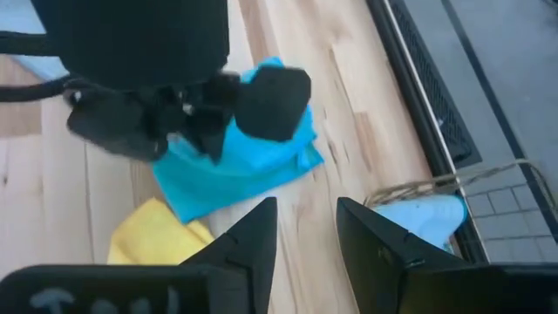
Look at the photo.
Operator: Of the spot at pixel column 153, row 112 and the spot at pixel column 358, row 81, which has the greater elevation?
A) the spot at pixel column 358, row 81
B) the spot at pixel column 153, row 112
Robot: B
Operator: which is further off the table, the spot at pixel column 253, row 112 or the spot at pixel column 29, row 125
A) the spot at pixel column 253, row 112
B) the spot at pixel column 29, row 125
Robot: A
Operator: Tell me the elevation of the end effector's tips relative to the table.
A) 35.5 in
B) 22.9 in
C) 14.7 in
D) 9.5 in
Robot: D
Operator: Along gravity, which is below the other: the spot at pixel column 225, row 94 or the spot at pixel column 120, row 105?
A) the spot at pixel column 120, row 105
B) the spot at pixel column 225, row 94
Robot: B
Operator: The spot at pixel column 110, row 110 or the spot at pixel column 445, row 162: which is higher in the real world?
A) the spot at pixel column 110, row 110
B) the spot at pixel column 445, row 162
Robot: A
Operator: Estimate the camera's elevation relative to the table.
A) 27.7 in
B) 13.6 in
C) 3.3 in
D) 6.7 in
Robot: B
